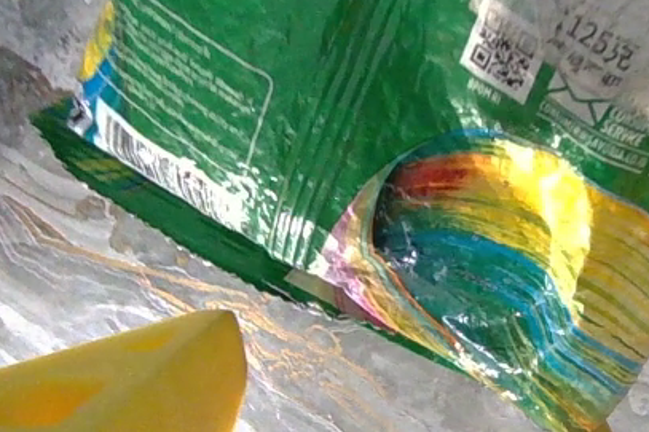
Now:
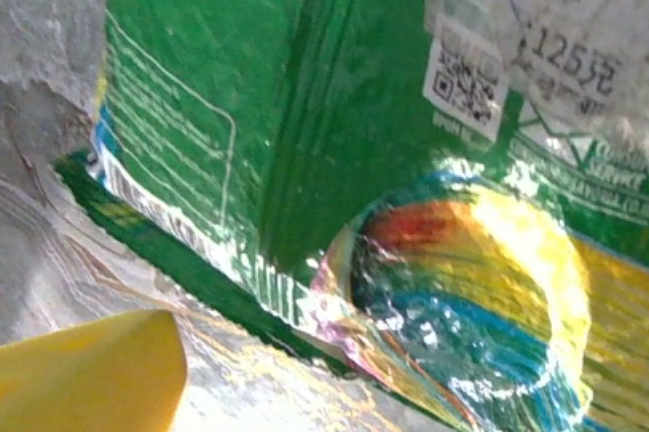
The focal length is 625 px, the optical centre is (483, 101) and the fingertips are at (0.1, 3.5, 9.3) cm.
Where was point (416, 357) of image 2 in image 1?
[416, 294]
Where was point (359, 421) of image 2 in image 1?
[325, 367]
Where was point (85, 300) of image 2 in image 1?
[23, 261]
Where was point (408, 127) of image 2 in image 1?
[443, 90]
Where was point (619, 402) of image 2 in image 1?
[602, 315]
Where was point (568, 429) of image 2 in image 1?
[558, 340]
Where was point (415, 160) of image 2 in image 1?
[446, 118]
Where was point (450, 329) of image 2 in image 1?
[461, 262]
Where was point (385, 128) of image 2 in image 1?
[421, 90]
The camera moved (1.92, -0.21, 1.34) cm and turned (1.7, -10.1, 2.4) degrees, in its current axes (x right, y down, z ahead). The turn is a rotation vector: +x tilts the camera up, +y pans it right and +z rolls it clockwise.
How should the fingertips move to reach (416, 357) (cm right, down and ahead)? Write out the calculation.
Same point in image 1: (416, 294)
Lens distortion: small
With the camera's turn undone = (416, 294) rotated by (-1.7, 10.1, -2.4) degrees = (535, 314)
Shift in x = 535 - 416 = 119 px
Pixels from centre = 535 - 483 = 52 px
Depth = (focal length * move right - pixels from centre * move ahead) / shift = (625 * 1.92 - 52 * 1.34) / 119 = (1200 - 69.68) / 119 = 1130.32 / 119 = 9.5 cm
Right of the camera = (x - centre x) * depth / focal length = (416 - 483) * 9.5 / 625 = -1.0 cm
Down from the camera = (y - centre y) * depth / focal length = (357 - 101) * 9.5 / 625 = 3.9 cm
Offset = (right, down, depth) - fingertips = (-1.0, 3.9, 9.5) - (0.1, 3.5, 9.3) = (-1.1, 0.4, 0.2) cm
If I closed now, would that point be between the fingertips? yes
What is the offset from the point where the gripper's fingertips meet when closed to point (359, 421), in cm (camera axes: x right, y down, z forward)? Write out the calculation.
Same point in image 1: (325, 367)
Lens distortion: small
With the camera's turn undone = (325, 367) rotated by (-1.7, 10.1, -2.4) degrees = (448, 386)
Shift in x = 448 - 359 = 89 px
Pixels from centre = 448 - 483 = -35 px
Depth = (focal length * move right - pixels from centre * move ahead) / shift = (625 * 1.92 - (-35) * 1.34) / 89 = (1200 - (-46.9)) / 89 = 1246.9 / 89 = 14.0 cm
Right of the camera = (x - centre x) * depth / focal length = (359 - 483) * 14.0 / 625 = -2.8 cm
Down from the camera = (y - centre y) * depth / focal length = (421 - 101) * 14.0 / 625 = 7.2 cm
Offset = (right, down, depth) - fingertips = (-2.8, 7.2, 14.0) - (0.1, 3.5, 9.3) = (-2.9, 3.7, 4.7) cm
If I closed now, would that point be between the fingertips? no
